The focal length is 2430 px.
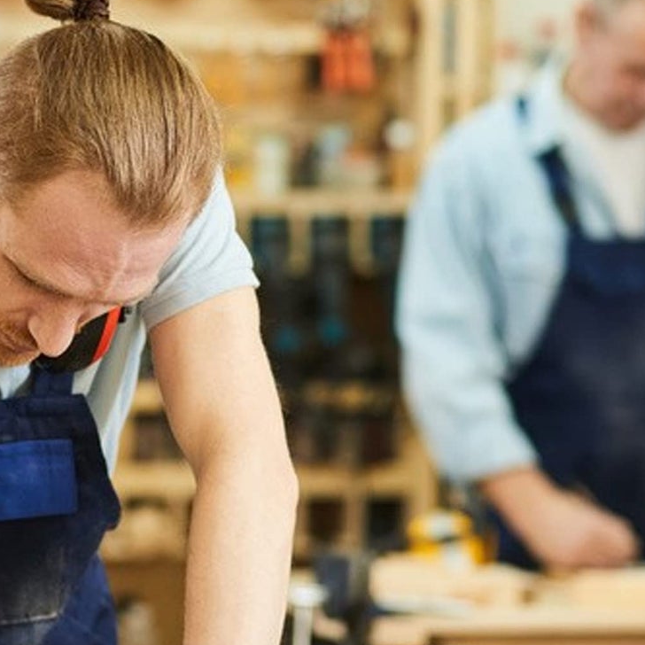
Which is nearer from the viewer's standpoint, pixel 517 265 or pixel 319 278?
pixel 517 265

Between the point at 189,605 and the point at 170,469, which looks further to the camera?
the point at 170,469

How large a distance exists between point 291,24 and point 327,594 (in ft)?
9.47

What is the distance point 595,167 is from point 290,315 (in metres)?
1.31

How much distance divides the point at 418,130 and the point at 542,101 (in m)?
1.24

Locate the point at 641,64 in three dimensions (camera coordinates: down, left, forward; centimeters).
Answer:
(-52, -64, 485)

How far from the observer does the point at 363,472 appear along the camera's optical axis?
20.8 ft

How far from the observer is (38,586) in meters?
2.48

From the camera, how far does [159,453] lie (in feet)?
20.3

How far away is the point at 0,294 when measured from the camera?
6.95 ft

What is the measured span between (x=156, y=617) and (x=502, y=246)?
1.74 metres

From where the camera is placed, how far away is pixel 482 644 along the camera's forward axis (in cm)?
417

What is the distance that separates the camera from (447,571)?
14.9 feet

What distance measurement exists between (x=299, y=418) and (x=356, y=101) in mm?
967

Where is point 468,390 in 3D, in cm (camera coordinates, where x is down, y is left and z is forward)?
(14, -30, 492)

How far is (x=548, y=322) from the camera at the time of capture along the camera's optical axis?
5075 millimetres

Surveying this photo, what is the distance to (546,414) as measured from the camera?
5119mm

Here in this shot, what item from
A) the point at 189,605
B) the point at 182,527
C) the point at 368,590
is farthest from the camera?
the point at 182,527

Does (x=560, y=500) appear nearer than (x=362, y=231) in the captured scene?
Yes

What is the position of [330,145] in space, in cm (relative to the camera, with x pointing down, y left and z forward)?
(-46, -2, 640)

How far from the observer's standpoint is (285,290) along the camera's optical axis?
6162 mm

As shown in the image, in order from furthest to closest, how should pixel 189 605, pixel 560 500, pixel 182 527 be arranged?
pixel 182 527 → pixel 560 500 → pixel 189 605

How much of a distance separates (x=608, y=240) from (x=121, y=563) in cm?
179
